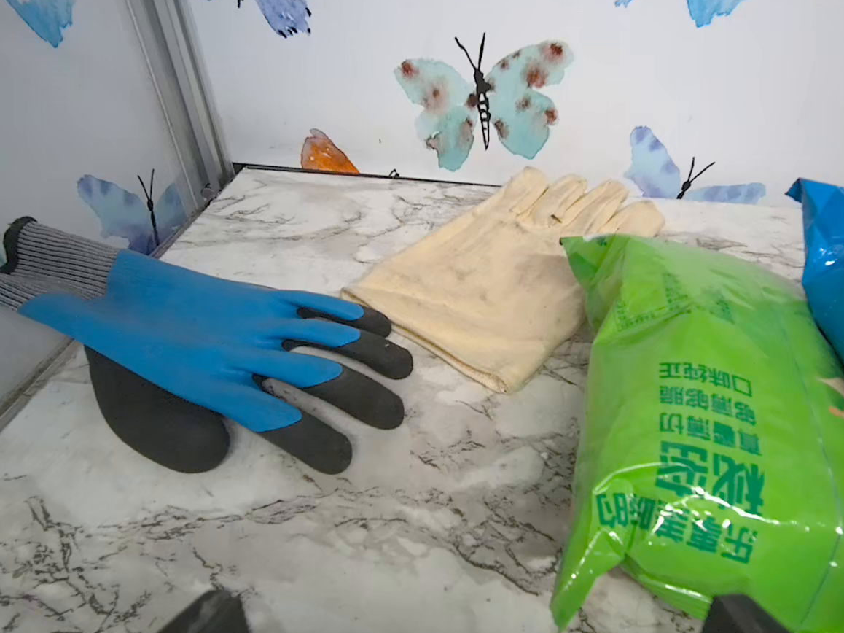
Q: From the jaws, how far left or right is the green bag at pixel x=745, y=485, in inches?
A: right 3.3
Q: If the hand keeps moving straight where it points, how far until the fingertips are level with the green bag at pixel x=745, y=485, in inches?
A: 2.0
